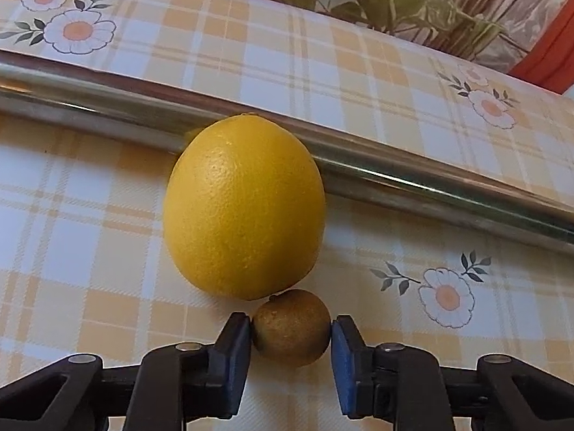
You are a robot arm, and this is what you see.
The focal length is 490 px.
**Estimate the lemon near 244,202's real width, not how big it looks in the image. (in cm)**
5.4 centimeters.

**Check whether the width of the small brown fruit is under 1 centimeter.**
No.

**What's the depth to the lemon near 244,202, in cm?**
14.9 centimeters.

